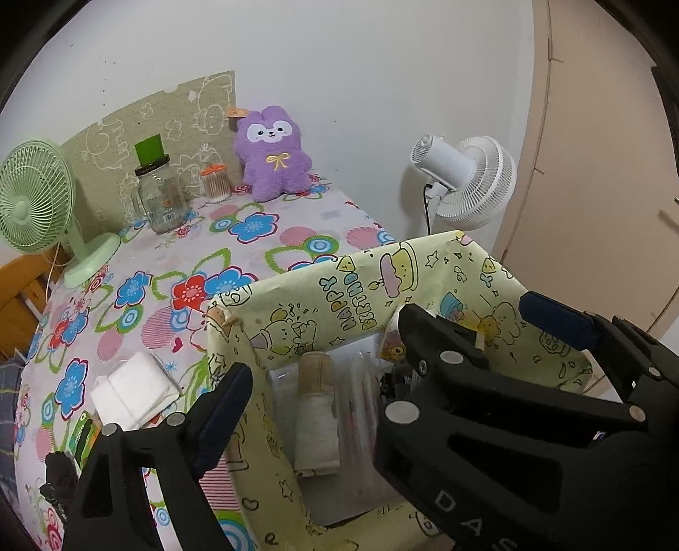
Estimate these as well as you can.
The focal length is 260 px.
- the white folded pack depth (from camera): 6.6 inches
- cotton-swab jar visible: Yep
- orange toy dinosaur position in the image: Not in this picture
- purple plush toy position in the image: 274,155
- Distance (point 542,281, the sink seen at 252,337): No sink in view
